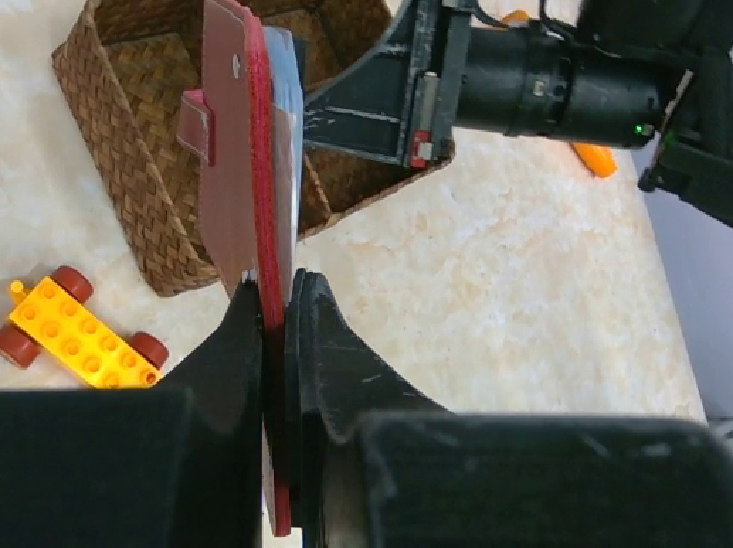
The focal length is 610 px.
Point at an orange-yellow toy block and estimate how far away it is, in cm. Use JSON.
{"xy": [54, 324], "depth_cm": 35.4}
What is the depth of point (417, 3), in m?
0.32
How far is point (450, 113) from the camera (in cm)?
32.3
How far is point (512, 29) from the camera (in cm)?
33.3
